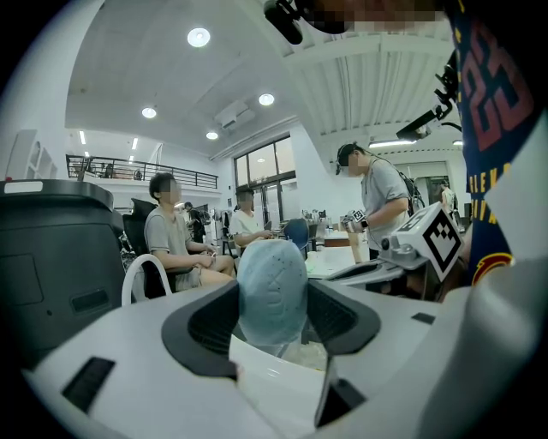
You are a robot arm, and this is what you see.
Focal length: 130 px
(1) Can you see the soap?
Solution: Yes
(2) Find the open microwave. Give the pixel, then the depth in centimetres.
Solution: Not in frame
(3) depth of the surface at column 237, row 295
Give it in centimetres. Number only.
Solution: 10.2
